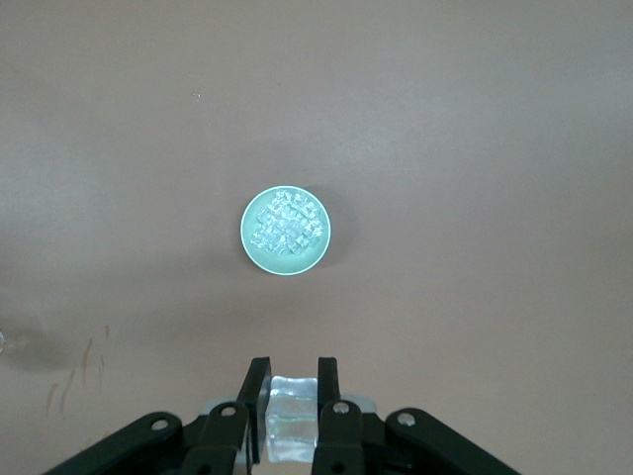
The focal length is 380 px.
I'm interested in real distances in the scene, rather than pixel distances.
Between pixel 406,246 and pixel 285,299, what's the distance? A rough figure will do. ~9 inches.
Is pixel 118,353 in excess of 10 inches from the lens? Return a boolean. True
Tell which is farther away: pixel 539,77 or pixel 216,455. Pixel 539,77.
